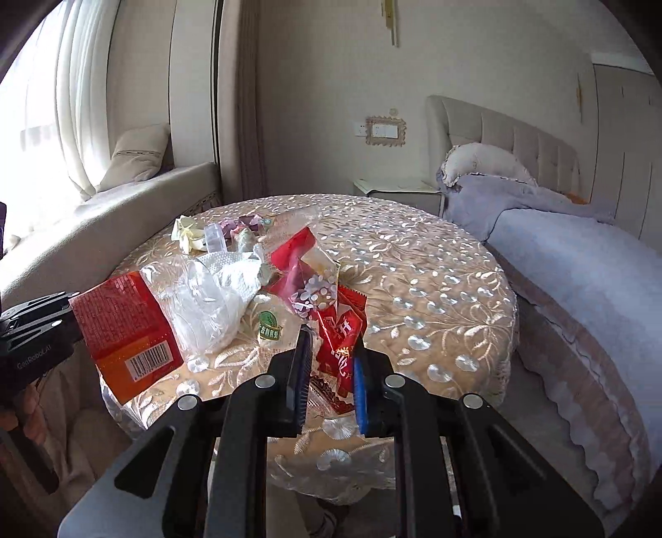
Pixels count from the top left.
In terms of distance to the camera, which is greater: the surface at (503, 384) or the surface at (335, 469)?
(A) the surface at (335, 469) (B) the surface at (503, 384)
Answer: B
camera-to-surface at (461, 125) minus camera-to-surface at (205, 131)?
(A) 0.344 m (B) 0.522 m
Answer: A
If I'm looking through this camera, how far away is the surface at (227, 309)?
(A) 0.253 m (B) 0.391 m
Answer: A
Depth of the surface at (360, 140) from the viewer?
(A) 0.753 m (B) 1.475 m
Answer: B
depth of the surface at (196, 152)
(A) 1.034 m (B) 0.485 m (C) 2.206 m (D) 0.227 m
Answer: A
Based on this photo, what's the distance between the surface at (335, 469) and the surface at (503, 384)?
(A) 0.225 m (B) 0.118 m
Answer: A
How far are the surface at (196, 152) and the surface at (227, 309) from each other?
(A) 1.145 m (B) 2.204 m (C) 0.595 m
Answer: A
